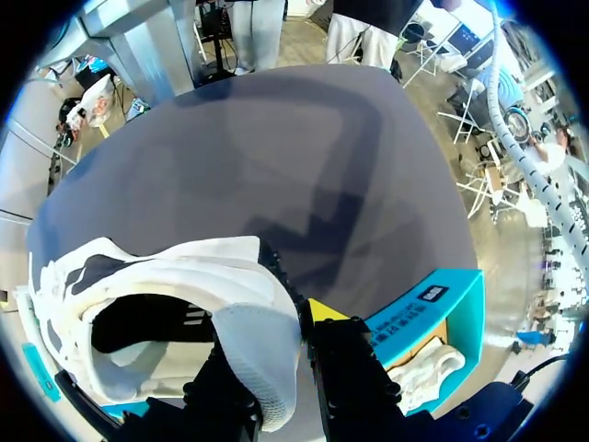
Prompt: Tell me how far it is between the spot at pixel (281, 317) and the spot at pixel (456, 230). Report lengths in centimeters. Round it.
Response: 58

Prompt: Tell me how far it is between the spot at pixel (431, 179) and the spot at pixel (442, 226). Report lengths in centimeters. Round it.
Response: 13

Prompt: Tell me how far it is between the spot at pixel (284, 254) and the spot at pixel (253, 97). Report lengths in centimeters. Round it.
Response: 36

Prompt: Looking at this photo, what's the depth of the spot at pixel (253, 97), in centimeters? Round it.
Response: 37

Prompt: the spot at pixel (431, 179) further than 20 cm from cam
Reply YES or NO.
Response: YES

Prompt: Can you tell how far the spot at pixel (442, 226) is from the camera, in centimeters? Round it.
Response: 41

Prompt: Between the spot at pixel (456, 230) and the spot at pixel (317, 284), which is nearer the lens?
Response: spot at pixel (317, 284)

